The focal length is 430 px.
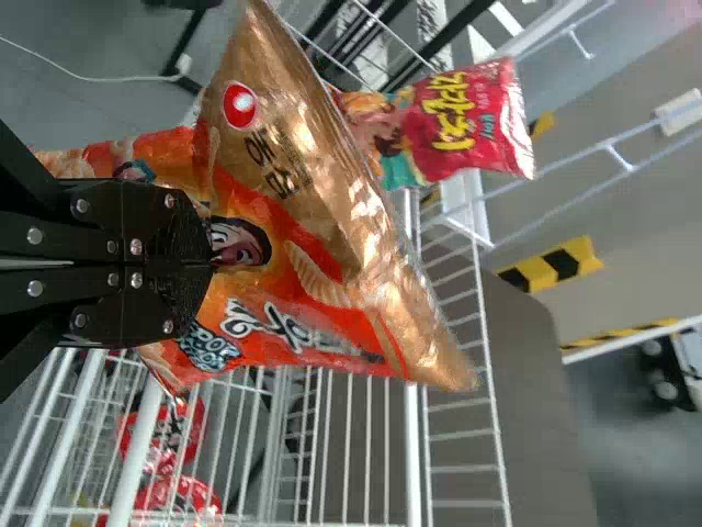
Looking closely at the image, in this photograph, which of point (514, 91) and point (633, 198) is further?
point (633, 198)

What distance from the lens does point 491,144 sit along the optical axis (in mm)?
438

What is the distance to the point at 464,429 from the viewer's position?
0.74 meters

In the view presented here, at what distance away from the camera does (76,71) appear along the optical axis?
1.31 m

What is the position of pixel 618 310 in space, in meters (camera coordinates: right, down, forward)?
(1.053, 0.198, 1.724)

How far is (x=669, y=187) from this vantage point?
1.29 meters

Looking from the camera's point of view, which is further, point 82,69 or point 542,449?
point 82,69

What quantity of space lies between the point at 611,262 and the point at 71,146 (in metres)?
1.71

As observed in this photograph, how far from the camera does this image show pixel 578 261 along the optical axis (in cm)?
143.7

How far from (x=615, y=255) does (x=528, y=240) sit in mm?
303

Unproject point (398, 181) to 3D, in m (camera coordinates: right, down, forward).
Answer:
(0.050, -0.092, 0.503)

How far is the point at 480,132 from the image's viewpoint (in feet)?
1.45

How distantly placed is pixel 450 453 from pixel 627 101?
1431 mm

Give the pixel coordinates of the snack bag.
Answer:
(318, 240)

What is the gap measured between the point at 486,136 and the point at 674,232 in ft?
3.81

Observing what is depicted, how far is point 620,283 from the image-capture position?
1.55m

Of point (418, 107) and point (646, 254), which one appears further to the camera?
point (646, 254)

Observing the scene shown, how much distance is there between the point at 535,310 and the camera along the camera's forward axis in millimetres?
1107
